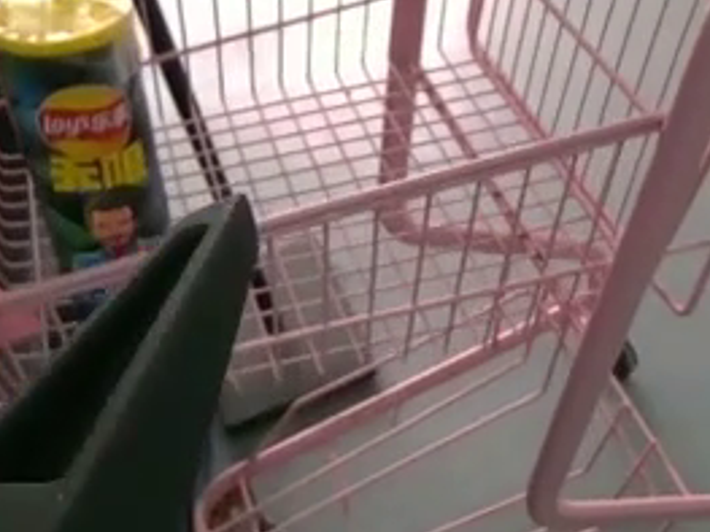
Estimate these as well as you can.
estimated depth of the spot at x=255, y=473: 1.119 metres
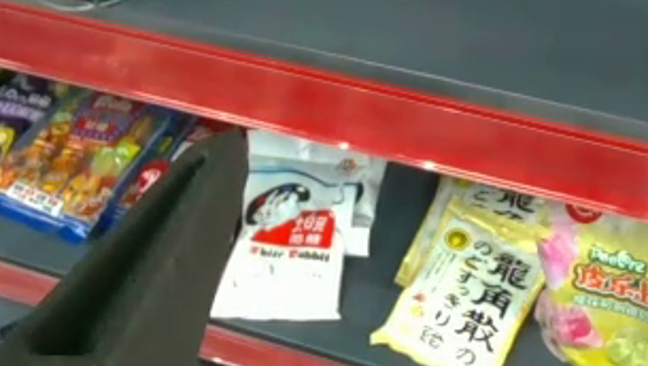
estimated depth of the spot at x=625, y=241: 0.555 metres
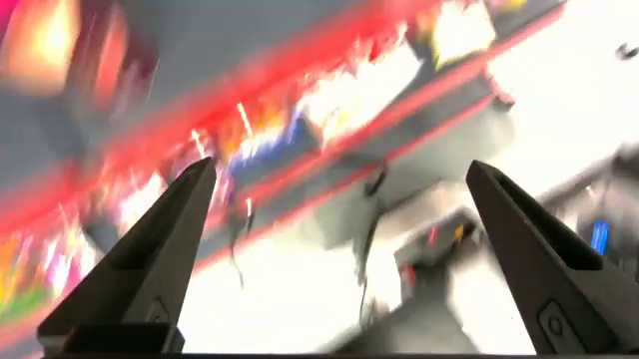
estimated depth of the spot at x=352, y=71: 0.684 metres
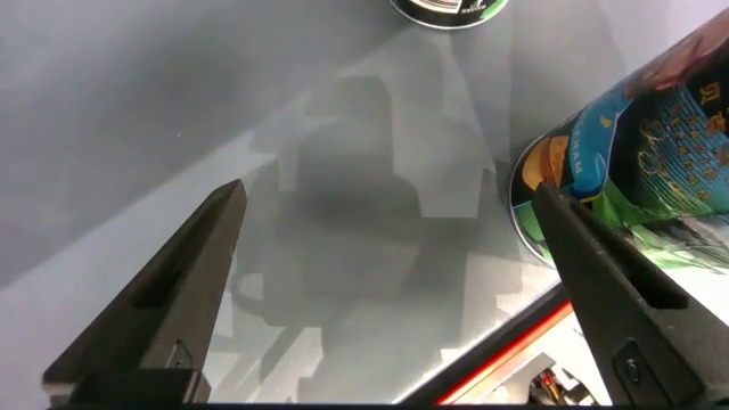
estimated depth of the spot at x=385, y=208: 0.171 metres
